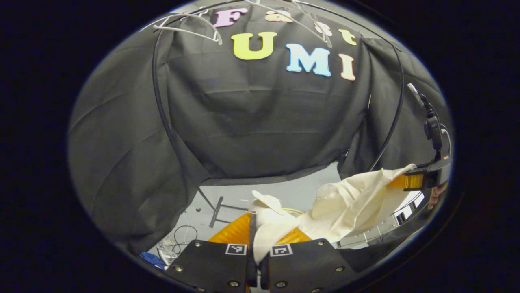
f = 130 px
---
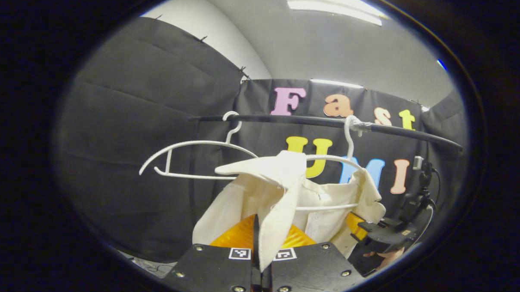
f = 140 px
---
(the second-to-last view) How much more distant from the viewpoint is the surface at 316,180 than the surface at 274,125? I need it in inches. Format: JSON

{"value_in": 14.8}

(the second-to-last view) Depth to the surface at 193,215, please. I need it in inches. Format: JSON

{"value_in": 42.3}

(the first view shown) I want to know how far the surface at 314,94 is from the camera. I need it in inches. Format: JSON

{"value_in": 32.3}

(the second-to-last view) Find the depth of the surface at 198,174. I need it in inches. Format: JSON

{"value_in": 48.7}

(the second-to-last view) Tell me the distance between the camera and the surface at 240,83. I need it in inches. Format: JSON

{"value_in": 31.0}

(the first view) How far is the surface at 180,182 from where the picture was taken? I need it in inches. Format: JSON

{"value_in": 39.5}

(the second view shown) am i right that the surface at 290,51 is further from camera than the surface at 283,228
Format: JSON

{"value": true}

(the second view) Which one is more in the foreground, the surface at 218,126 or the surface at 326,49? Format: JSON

{"value": "surface at 218,126"}

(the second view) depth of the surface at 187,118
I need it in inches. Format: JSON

{"value_in": 34.1}

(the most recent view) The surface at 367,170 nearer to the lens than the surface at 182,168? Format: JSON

{"value": true}

